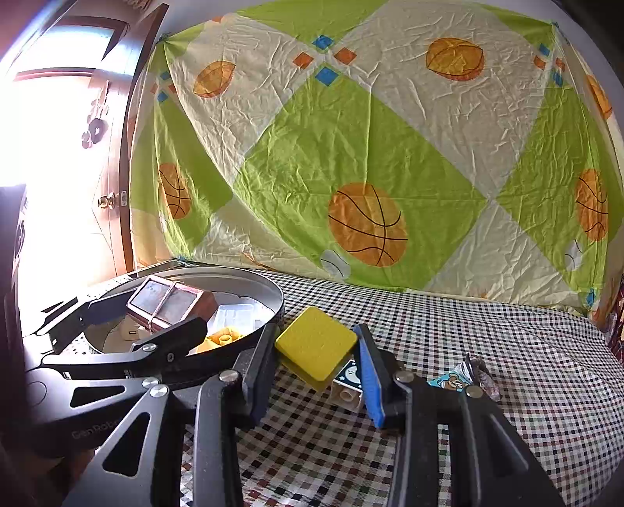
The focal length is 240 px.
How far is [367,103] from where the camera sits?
0.360m

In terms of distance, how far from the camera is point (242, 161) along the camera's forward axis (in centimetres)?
47.0

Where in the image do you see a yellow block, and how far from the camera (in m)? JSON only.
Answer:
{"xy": [316, 347], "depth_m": 0.102}

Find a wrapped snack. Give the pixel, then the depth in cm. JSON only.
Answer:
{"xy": [464, 374], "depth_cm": 18.9}

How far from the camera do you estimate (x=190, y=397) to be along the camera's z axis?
66 millimetres

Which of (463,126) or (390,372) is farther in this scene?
(463,126)

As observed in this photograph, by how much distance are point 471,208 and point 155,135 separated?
2.727 ft

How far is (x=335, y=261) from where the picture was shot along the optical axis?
1.625 ft

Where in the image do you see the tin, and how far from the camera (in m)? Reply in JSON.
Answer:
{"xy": [269, 296], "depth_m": 0.342}

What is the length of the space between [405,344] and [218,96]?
0.646m

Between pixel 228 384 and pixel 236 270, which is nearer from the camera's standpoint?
pixel 228 384

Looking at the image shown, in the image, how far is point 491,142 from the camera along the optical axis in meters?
0.306

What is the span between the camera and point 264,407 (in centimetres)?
7.6

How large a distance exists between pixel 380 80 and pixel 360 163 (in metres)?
0.180

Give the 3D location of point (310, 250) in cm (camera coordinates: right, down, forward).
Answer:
(-0.9, -3.7, 50.6)

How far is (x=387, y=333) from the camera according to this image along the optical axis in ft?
1.067

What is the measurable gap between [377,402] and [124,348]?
0.323 meters

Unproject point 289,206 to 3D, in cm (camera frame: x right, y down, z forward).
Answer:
(-5.1, -12.5, 47.4)

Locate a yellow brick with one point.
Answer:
(222, 339)

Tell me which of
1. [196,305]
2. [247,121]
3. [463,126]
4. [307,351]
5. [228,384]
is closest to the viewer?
[228,384]

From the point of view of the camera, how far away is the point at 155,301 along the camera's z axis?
0.144 meters

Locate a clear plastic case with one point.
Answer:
(234,316)
